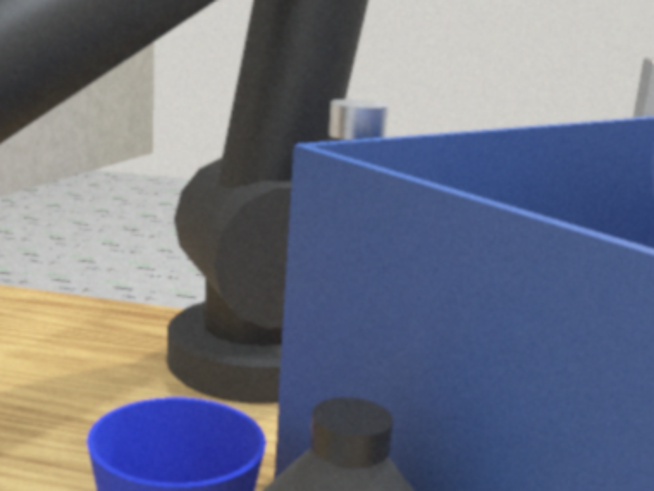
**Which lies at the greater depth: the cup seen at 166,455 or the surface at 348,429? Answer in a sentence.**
Of the two, the cup seen at 166,455 and the surface at 348,429, the farther is the cup seen at 166,455.

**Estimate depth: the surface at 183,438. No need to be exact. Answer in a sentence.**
The surface at 183,438 has a depth from the camera of 0.47 meters.

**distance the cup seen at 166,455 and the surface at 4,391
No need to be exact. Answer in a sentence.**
The estimated distance from the surface at 4,391 to the cup seen at 166,455 is 0.21 meters.

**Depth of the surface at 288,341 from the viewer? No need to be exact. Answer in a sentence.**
The surface at 288,341 has a depth from the camera of 0.44 meters.

